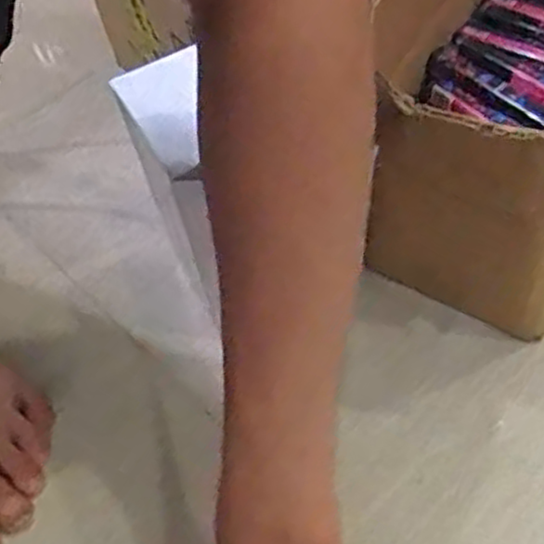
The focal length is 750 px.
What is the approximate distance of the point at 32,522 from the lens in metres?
0.509

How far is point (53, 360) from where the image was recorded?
572 millimetres

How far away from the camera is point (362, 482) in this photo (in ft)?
1.627

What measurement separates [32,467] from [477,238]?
32.0 cm

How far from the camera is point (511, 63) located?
52.2 cm

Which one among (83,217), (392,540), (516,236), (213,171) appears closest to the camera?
(213,171)

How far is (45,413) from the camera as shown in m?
0.539

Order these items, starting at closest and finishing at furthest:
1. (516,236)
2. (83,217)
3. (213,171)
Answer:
(213,171), (516,236), (83,217)

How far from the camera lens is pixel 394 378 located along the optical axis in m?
0.532

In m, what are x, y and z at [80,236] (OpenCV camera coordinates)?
(-0.153, -0.030, 0.634)

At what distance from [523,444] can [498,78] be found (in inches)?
9.96

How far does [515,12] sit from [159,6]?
27.6 cm

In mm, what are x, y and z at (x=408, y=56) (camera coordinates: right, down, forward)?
(104, -165, 555)

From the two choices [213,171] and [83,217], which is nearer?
[213,171]

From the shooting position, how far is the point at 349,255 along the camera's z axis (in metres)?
0.322

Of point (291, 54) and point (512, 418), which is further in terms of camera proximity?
point (512, 418)

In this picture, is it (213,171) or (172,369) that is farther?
(172,369)

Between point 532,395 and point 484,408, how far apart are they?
0.035 m

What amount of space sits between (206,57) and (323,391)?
0.152 meters

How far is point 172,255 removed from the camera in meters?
0.607

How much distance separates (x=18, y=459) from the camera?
0.515m

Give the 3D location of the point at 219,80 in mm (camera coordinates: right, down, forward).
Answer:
(-21, -80, 313)

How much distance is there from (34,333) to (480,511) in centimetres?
34.4
